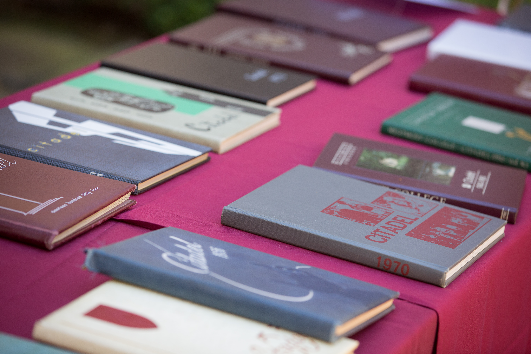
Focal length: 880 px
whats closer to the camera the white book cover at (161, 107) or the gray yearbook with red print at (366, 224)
The gray yearbook with red print
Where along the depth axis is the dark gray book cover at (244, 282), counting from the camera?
73.0 centimeters
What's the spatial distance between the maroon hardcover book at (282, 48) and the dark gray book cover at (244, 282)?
69.5 centimeters
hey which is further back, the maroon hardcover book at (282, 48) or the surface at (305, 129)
The maroon hardcover book at (282, 48)
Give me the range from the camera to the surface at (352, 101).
123.4 centimeters
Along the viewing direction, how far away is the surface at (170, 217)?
87.4 centimeters
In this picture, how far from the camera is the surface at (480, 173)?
99.0 centimeters
